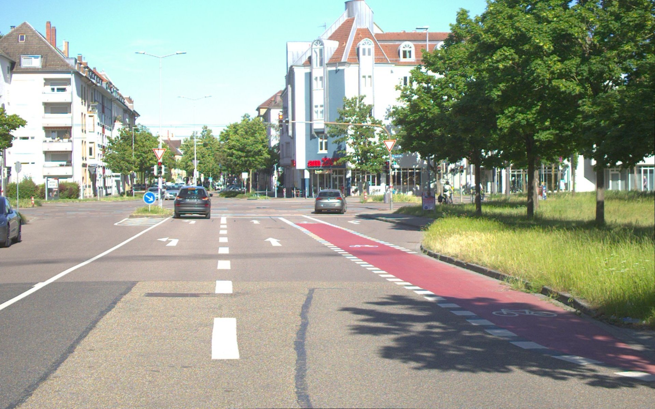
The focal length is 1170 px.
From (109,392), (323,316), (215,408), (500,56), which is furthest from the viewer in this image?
(500,56)

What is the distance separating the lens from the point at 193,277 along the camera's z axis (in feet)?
64.7

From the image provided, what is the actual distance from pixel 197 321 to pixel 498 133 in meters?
30.7

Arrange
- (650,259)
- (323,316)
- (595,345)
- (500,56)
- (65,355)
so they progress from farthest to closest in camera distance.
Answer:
1. (500,56)
2. (650,259)
3. (323,316)
4. (595,345)
5. (65,355)

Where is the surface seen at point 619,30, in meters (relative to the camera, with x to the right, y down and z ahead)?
(8.54, -4.91, 33.98)

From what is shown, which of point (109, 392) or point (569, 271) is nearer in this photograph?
point (109, 392)

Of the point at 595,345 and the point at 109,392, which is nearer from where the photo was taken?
the point at 109,392

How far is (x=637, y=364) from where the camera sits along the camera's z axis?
10.4 m

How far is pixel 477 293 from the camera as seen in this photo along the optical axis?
57.0 feet

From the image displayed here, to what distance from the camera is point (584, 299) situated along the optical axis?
15.5 m

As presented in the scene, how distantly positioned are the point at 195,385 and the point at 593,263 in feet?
29.2

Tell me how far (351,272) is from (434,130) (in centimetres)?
3223

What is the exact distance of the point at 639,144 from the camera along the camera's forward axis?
89.2ft

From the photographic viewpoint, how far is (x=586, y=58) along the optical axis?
116 ft

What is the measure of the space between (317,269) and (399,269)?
65.6 inches

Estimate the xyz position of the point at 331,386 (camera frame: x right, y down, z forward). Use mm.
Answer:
(47, 1454, 9186)

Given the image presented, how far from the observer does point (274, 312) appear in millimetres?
14522

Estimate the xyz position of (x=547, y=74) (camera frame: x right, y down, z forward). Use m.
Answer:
(6.70, -3.78, 35.21)

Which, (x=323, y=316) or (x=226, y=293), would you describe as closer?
(x=323, y=316)

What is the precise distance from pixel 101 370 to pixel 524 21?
93.1 ft

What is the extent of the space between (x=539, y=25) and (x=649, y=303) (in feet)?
75.5

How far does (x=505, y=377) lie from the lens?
9618 mm

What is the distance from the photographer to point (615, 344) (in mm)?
11831
